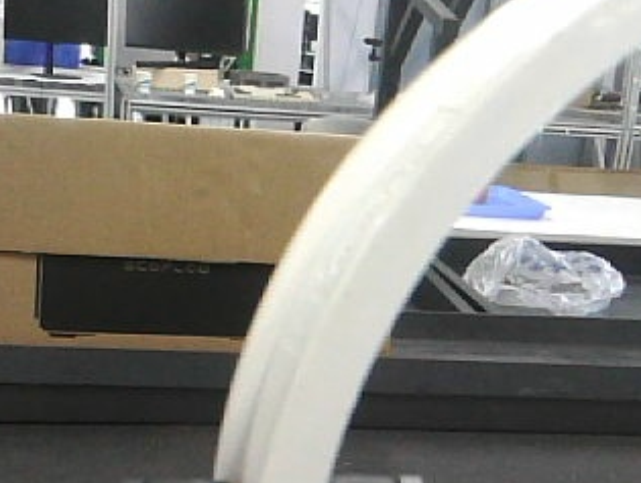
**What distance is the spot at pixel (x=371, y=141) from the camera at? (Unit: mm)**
99

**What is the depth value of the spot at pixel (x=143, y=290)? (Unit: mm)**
936

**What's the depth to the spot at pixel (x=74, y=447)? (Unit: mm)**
886

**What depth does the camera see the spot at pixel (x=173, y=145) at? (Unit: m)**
0.921

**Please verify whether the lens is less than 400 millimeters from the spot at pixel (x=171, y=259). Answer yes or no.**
No

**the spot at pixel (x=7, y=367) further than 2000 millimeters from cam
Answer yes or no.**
No

